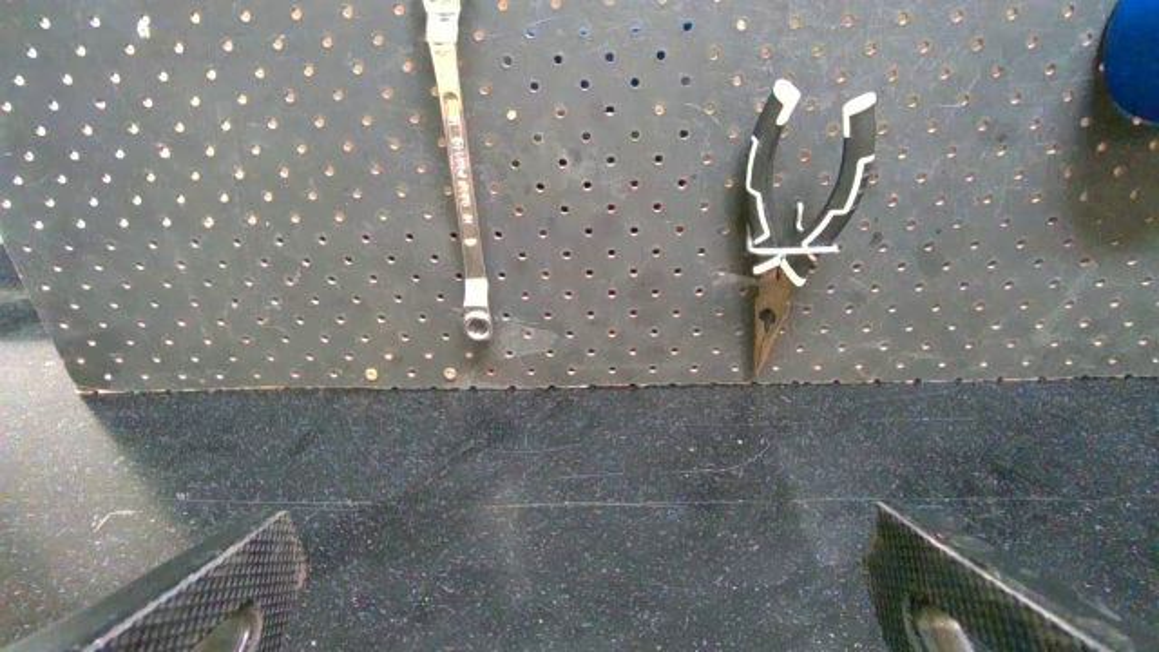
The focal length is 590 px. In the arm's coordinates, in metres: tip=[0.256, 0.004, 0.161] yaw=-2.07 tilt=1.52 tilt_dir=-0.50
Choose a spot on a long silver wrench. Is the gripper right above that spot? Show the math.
Long silver wrench: at (453, 98)
Spot straight below the gripper: below the image
Error right in the image: about -0.071 m
Error up in the image: about 0.235 m
Image right, in the arm's axes = (cos(yaw), sin(yaw)) = (cos(-2.07), sin(-2.07)) = (-0.479, -0.878)
Image up, in the arm's axes = (-sin(yaw), cos(yaw)) = (0.878, -0.479)
Move = error right * image right + error up * image up = -0.071 * (-0.479, -0.878) + 0.235 * (0.878, -0.479) = (0.240, -0.050) m
Goal = tip + move = (0.256, 0.004) + (0.240, -0.050) = (0.496, -0.046) m
Length of the move = sqrt(0.240^2 + (-0.050)^2) = 0.245 m
Lined up (within 0.02 m)? 0.245 >= 0.02, so no
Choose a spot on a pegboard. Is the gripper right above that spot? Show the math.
Pegboard: at (230, 234)
Spot straight below the gripper: below the image
Error right in the image: about -0.214 m
Error up in the image: about 0.243 m
Image right, in the arm's axes = (cos(yaw), sin(yaw)) = (cos(-2.07), sin(-2.07)) = (-0.479, -0.878)
Image up, in the arm's axes = (-sin(yaw), cos(yaw)) = (0.878, -0.479)
Move = error right * image right + error up * image up = -0.214 * (-0.479, -0.878) + 0.243 * (0.878, -0.479) = (0.316, 0.071) m
Goal = tip + move = (0.256, 0.004) + (0.316, 0.071) = (0.572, 0.075) m
Length of the move = sqrt(0.316^2 + 0.071^2) = 0.324 m
Lined up (within 0.02 m)? 0.324 >= 0.02, so no
